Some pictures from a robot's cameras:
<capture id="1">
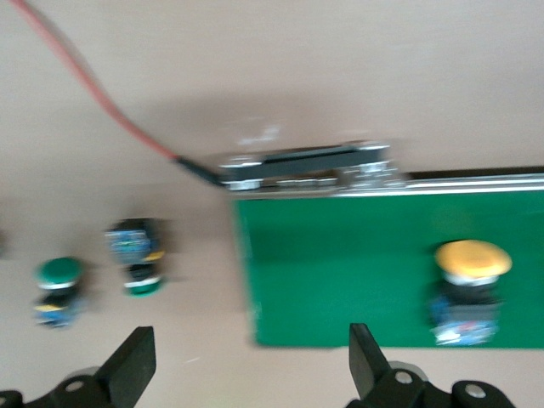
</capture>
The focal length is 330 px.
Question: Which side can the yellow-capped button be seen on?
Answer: right

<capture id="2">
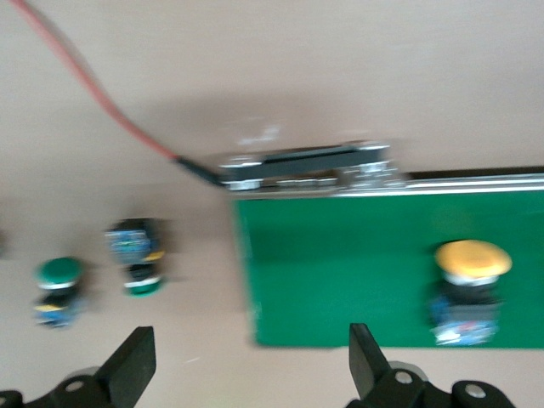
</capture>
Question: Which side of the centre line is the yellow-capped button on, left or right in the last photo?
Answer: right

